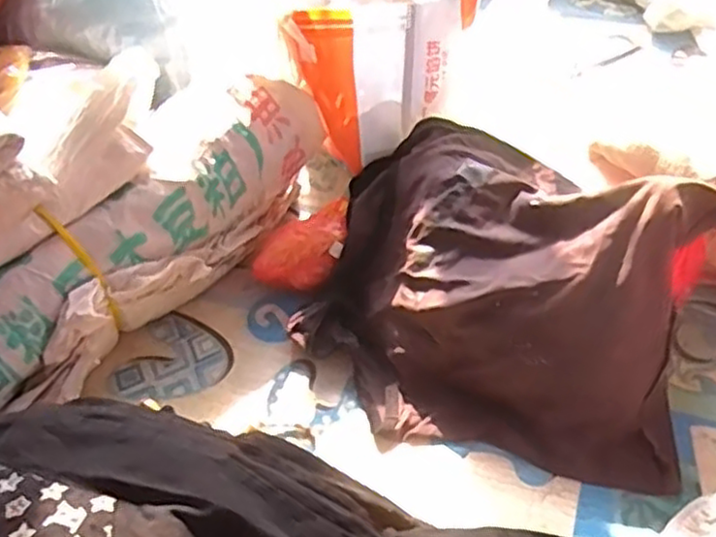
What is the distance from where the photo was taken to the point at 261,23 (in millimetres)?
1265

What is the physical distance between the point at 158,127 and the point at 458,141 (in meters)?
0.360

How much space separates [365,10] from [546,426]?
52.7 cm

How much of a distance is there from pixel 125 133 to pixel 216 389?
1.012 ft

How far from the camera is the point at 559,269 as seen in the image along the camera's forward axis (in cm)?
73.3

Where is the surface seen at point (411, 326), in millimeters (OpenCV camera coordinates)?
(61, 66, 810)

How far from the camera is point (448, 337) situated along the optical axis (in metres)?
0.790

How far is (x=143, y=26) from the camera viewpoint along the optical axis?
1.040m

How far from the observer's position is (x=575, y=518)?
0.702m

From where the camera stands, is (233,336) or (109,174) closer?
(109,174)

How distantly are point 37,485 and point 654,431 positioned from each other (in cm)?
59.4

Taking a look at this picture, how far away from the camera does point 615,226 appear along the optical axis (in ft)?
2.362

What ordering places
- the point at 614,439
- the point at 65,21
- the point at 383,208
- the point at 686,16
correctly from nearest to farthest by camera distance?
the point at 614,439, the point at 383,208, the point at 65,21, the point at 686,16

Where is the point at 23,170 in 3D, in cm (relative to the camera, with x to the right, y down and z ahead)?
(-33.6, -9.9, 73.0)

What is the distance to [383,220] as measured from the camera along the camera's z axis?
0.888m

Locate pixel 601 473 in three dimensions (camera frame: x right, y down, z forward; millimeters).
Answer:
(252, 212, 728)

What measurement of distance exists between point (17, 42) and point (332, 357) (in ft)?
2.246

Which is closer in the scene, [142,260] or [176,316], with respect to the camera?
[142,260]

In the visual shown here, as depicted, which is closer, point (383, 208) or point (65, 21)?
point (383, 208)

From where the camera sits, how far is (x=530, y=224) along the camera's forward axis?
0.802 meters

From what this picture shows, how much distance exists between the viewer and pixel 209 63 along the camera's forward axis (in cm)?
112.1

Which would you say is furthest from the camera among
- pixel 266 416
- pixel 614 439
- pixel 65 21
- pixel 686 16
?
pixel 686 16

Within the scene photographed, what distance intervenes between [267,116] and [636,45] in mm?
761
